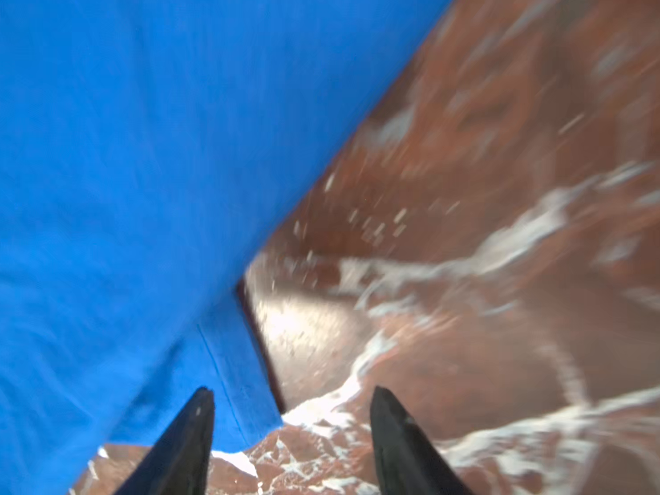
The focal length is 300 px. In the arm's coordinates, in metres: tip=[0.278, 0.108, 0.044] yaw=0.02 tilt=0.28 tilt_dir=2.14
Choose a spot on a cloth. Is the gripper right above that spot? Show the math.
Cloth: pixel (117, 111)
Where the gripper would land: (299, 331)
Offset right in the picture ~ -0.068 m
Offset up in the picture ~ 0.085 m
Picture right, in the arm's axes = (cos(yaw), sin(yaw)) = (cos(0.02), sin(0.02)) = (1.000, 0.020)
Picture up, in the arm's axes = (-sin(yaw), cos(yaw)) = (-0.020, 1.000)
Move = offset right * picture right + offset up * picture up = -0.068 * (1.000, 0.020) + 0.085 * (-0.020, 1.000) = (-0.070, 0.084) m
New position = tip + move = (0.278, 0.108) + (-0.070, 0.084) = (0.208, 0.192) m
Length of the move = sqrt((-0.070)**2 + 0.084**2) = 0.109 m
Lined up (within 0.02 m)? 0.109 >= 0.02, so no
